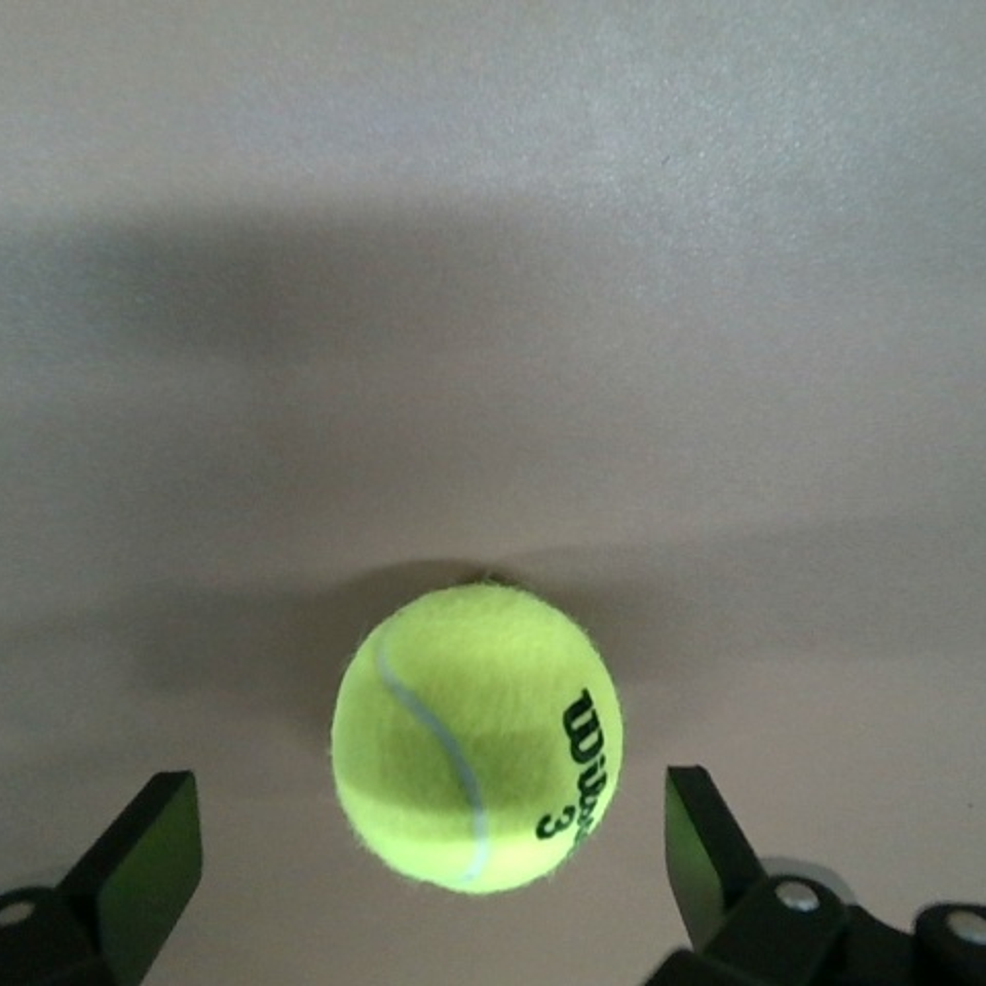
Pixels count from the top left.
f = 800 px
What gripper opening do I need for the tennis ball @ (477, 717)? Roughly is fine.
6 cm
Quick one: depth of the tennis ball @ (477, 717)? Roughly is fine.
16 cm
